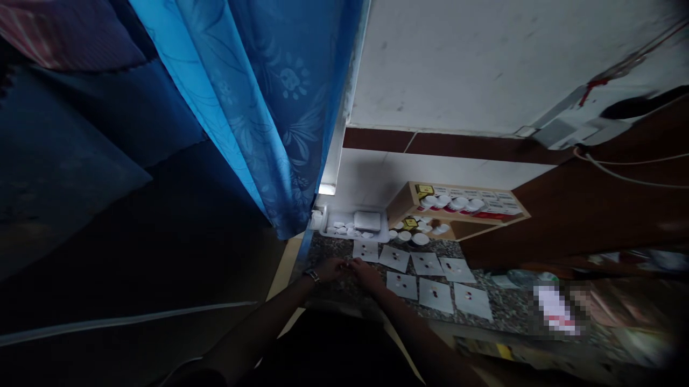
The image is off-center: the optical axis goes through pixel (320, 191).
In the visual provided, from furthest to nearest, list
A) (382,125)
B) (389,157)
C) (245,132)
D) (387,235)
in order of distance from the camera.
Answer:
1. (387,235)
2. (389,157)
3. (382,125)
4. (245,132)

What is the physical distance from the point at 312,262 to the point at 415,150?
59.5 cm

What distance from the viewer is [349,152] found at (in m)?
0.481

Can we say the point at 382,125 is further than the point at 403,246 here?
No

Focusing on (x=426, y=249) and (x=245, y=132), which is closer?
(x=245, y=132)

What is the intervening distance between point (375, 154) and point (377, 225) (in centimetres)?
40.6

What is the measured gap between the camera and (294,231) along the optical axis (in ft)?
3.099

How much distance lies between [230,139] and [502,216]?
2.642ft

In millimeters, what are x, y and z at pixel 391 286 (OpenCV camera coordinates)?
(240, 426, 578)

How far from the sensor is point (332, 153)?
592 mm

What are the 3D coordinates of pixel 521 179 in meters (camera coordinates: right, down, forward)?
(0.562, -0.045, 0.477)

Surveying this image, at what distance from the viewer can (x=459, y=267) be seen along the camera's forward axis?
63.1cm

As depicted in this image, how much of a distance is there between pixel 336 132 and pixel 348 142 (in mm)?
104

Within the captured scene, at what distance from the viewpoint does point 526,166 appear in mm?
432

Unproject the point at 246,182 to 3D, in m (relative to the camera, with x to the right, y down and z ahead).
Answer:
(-0.252, -0.045, 0.583)

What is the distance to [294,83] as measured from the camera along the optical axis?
221 mm

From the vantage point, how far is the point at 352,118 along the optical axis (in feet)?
1.293

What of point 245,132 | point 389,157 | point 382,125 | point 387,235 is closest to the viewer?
point 245,132

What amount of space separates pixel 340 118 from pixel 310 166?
206 mm

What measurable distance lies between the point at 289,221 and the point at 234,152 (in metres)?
0.488

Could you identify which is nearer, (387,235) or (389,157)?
(389,157)

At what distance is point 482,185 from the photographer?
1.700 ft

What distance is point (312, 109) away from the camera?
261 mm
